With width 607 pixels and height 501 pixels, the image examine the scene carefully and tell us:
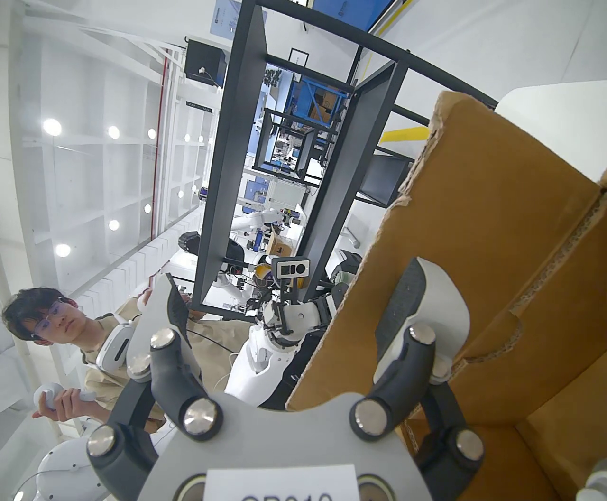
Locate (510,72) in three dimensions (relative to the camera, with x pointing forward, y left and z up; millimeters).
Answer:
(890, -957, 799)

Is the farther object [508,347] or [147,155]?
[147,155]

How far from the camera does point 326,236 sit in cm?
66.6

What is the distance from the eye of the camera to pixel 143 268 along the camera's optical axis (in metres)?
4.670

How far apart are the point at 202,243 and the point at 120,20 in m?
4.224

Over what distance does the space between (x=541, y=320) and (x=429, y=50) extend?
2.217 metres

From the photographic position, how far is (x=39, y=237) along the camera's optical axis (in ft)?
10.002

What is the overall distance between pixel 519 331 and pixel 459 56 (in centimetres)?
180.8

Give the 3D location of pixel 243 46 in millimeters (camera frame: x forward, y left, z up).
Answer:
(445, 106, 423)

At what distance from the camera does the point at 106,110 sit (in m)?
3.494

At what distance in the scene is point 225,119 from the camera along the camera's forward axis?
19.62 inches

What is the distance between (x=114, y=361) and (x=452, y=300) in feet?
3.273

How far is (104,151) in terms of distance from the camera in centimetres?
371.5

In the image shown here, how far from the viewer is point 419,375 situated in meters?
0.065

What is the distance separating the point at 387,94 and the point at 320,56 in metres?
3.523

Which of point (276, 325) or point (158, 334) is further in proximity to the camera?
point (276, 325)

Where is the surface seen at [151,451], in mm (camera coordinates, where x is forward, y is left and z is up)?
(64, 42, -58)

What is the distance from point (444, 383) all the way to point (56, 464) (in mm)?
598

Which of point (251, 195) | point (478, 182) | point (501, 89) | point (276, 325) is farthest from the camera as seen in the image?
point (251, 195)

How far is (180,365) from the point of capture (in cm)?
7.1

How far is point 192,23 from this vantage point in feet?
9.299

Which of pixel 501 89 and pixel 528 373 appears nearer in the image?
pixel 528 373

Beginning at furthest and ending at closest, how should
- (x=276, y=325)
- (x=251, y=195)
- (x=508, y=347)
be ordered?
1. (x=251, y=195)
2. (x=276, y=325)
3. (x=508, y=347)
